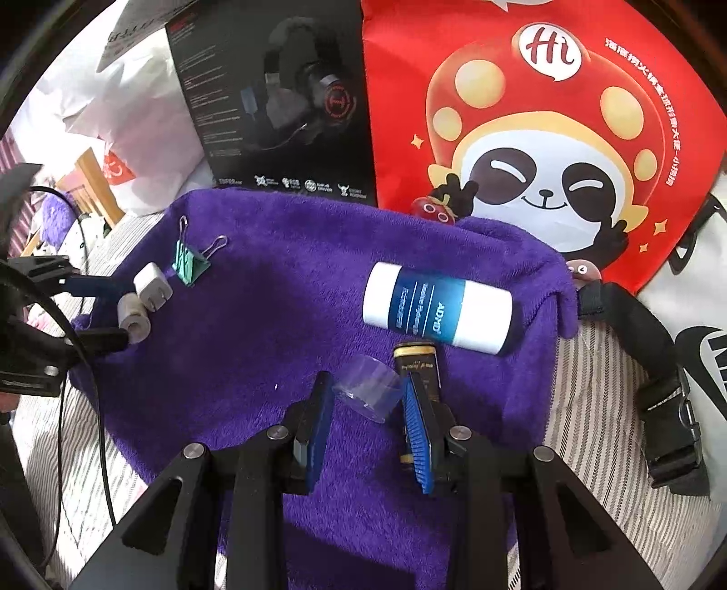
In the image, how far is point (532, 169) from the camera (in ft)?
0.401

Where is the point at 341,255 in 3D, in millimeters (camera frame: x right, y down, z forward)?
(-20, -37, 192)

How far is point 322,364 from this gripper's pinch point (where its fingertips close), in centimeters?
3.6

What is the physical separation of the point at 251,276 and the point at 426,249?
0.127m

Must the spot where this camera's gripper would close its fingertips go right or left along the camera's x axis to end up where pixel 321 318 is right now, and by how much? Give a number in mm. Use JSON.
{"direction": "left", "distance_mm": 31}

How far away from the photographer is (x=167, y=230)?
21.3cm

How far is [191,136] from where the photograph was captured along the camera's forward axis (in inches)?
8.86

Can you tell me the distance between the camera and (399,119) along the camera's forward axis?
0.139 m

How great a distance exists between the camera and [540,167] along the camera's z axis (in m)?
0.119

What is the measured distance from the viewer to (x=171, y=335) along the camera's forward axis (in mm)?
173

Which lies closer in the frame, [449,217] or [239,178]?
[449,217]

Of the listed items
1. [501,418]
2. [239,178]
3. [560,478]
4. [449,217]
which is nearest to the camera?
[560,478]

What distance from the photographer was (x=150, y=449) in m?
0.122

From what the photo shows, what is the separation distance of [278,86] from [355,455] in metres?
0.252

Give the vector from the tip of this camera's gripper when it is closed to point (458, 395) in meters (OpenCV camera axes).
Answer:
(0.046, 0.010, 0.007)

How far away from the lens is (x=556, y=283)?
126 millimetres

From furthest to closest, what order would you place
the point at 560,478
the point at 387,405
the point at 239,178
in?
the point at 239,178 → the point at 387,405 → the point at 560,478

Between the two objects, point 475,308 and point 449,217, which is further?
point 449,217

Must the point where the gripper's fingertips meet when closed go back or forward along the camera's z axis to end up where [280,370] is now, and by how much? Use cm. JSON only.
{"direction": "forward", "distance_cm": 2.4}

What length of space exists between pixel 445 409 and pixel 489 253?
9.9 cm

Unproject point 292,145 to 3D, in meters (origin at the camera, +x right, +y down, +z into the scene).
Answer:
(-0.065, -0.138, 0.202)

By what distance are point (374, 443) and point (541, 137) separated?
0.182m

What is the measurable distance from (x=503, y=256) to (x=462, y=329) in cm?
5.4

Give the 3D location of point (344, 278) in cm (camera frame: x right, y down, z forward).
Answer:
(-1.6, -1.9, 18.3)

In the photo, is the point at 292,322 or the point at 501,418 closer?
the point at 501,418

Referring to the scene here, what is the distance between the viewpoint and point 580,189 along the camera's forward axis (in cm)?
11.5

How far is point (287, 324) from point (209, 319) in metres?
0.065
